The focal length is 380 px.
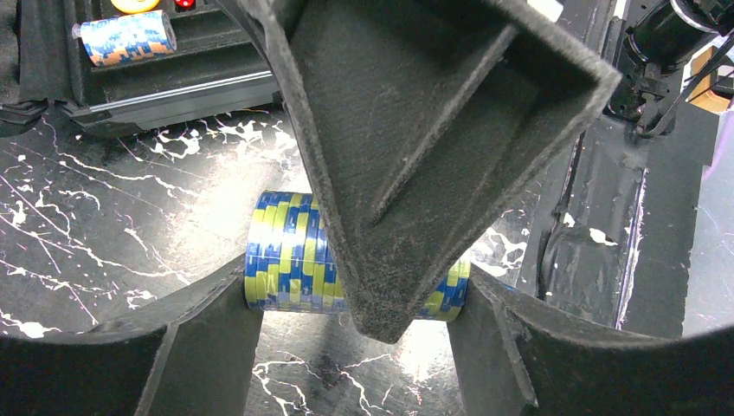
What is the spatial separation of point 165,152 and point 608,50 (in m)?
0.469

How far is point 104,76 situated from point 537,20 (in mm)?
383

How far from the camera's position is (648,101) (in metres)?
0.371

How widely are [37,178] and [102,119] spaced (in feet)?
0.294

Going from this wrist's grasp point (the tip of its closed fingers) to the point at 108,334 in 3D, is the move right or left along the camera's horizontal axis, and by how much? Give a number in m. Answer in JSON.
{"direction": "left", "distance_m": 0.041}

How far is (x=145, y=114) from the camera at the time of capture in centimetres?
31.1

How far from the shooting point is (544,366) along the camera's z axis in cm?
6.7

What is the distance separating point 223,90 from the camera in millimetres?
312

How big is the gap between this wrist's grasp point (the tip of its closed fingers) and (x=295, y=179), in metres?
0.203

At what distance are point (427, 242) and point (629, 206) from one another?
357 millimetres

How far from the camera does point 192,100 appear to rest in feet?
1.027

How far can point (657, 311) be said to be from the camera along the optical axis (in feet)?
1.059

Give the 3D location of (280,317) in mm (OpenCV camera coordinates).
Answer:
(-65, 86, 303)

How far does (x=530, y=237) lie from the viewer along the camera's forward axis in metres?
0.338

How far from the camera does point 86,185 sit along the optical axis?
32.5 cm

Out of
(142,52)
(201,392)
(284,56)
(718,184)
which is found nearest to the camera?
(284,56)

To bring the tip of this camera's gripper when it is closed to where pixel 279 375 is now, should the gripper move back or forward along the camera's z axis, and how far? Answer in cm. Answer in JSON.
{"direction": "forward", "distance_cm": 14.2}

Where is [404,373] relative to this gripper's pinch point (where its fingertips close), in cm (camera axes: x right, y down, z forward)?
(3.8, 11.1, 14.8)

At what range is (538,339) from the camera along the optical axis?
0.227 ft

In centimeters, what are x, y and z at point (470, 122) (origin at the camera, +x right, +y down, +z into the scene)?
(2.4, -1.9, 8.1)

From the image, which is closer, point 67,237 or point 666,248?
point 67,237

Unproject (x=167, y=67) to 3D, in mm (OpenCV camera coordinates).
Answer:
(-178, -133, 342)

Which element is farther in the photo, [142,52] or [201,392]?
[142,52]

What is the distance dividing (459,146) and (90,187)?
35.4 cm

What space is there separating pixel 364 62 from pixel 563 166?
1.151 feet

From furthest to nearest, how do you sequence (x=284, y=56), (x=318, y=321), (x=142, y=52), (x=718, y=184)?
1. (x=718, y=184)
2. (x=142, y=52)
3. (x=318, y=321)
4. (x=284, y=56)

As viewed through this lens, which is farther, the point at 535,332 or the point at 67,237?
the point at 67,237
